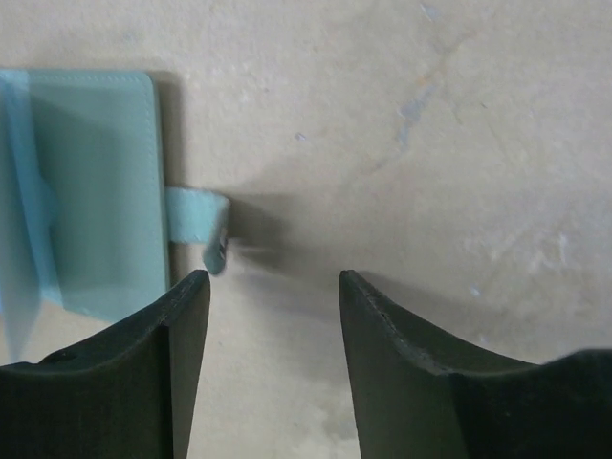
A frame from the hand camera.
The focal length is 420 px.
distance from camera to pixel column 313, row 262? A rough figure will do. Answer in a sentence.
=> The camera depth at pixel column 313, row 262 is 0.16 m.
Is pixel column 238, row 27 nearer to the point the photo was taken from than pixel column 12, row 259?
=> Yes
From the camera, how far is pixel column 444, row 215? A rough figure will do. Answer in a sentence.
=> The distance between the camera and pixel column 444, row 215 comes out to 0.14 m.
